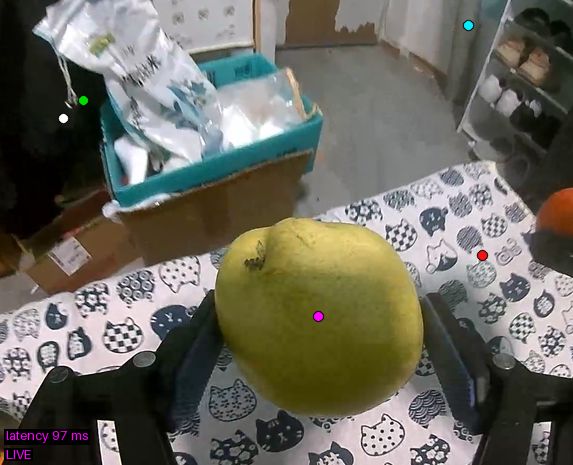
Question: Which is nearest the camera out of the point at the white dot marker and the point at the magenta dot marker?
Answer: the point at the magenta dot marker

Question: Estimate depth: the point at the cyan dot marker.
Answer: approximately 101.9 cm

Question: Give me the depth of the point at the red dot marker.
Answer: approximately 35.0 cm

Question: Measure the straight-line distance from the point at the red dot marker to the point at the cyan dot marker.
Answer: approximately 126.1 cm

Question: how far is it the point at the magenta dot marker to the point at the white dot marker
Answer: approximately 56.2 cm

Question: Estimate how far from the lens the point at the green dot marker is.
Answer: approximately 42.4 cm

